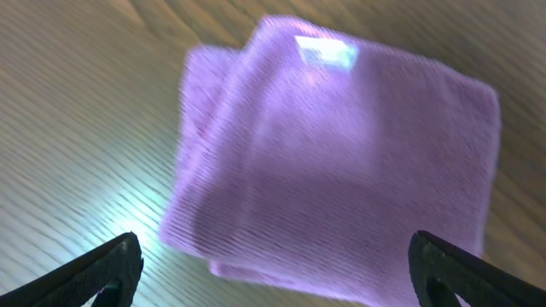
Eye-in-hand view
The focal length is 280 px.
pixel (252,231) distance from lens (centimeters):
14.5
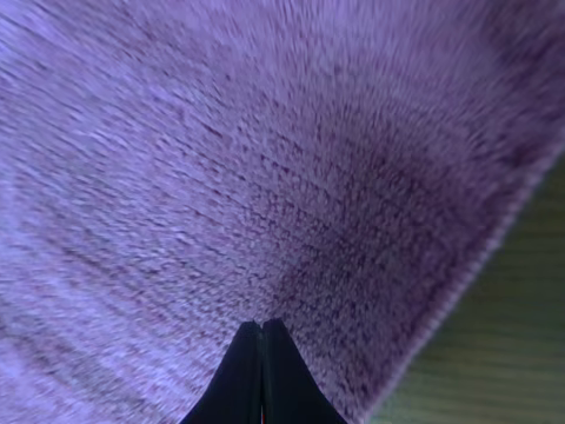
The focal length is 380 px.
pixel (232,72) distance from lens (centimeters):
10.6
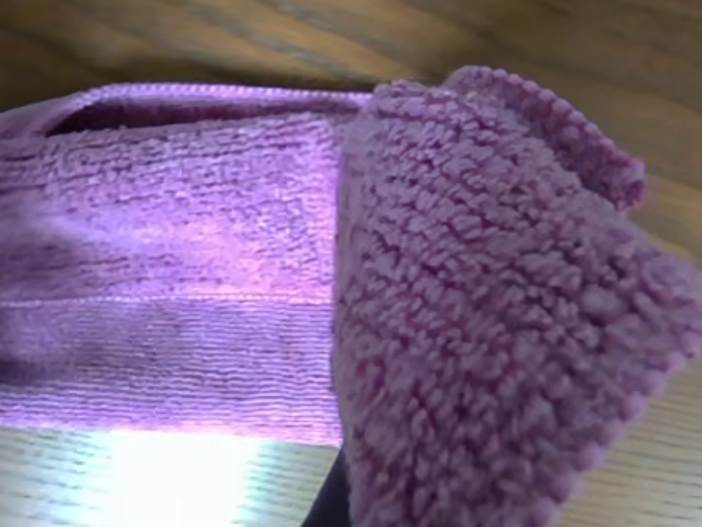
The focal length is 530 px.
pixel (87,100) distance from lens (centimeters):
16.7
